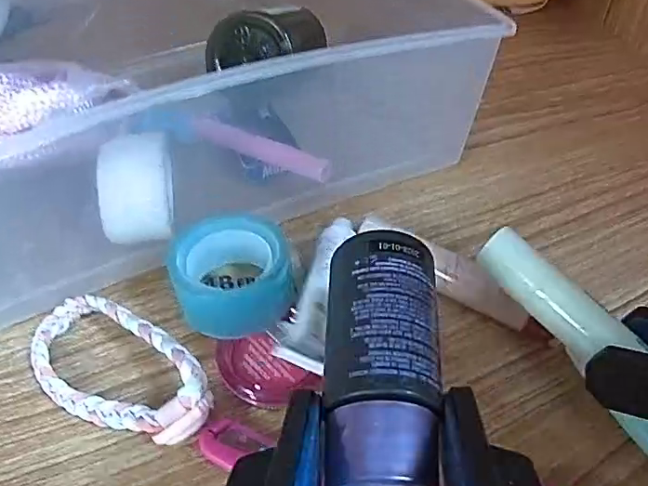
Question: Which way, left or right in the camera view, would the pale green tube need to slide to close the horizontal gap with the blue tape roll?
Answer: left

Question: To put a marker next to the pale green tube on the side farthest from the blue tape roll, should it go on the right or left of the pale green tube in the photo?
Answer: right

